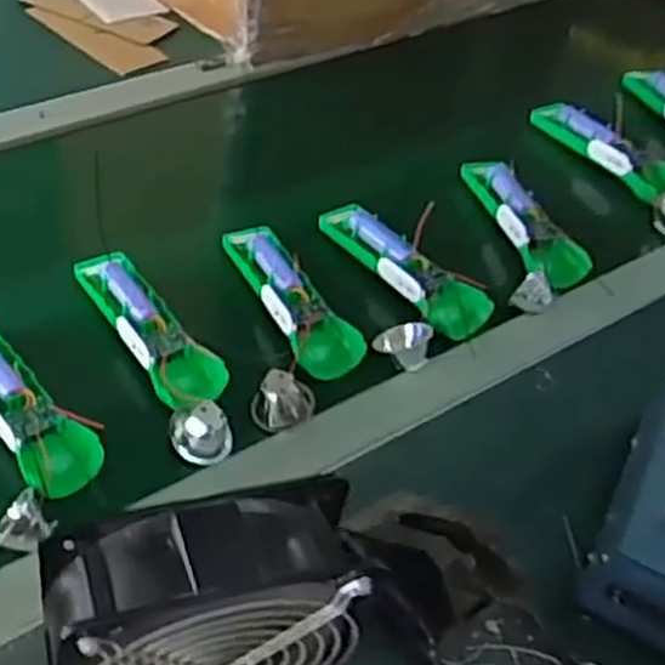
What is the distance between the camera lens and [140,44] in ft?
2.92

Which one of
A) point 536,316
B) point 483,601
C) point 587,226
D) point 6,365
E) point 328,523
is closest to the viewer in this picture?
point 328,523

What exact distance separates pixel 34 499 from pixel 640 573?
338 mm

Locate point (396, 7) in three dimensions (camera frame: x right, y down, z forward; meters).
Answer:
(0.057, -0.309, 0.897)

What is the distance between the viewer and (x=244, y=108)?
921 millimetres

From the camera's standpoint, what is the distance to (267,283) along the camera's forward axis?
679mm

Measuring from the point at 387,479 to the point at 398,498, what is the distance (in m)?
0.22

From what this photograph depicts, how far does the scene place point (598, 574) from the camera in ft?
1.75

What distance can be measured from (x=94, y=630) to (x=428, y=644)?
220 millimetres

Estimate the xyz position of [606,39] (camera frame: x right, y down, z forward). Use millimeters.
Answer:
(265, -290, 964)

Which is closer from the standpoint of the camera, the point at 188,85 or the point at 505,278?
the point at 505,278

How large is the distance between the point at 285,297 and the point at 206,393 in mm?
97

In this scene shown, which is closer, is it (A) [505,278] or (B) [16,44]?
(A) [505,278]

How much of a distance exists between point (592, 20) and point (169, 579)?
31.07 inches

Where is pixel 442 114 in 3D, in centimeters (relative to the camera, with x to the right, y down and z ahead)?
(10.4, -21.4, 93.3)

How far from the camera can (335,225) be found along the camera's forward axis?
0.74 meters

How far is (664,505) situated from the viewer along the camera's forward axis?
1.711 feet

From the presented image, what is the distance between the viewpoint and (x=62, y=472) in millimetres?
551

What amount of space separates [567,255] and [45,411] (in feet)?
1.29

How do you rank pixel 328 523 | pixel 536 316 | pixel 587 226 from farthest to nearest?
pixel 587 226, pixel 536 316, pixel 328 523

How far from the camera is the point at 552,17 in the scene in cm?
98.0

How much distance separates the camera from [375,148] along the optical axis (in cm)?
93.1

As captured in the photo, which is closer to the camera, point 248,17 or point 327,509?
point 327,509
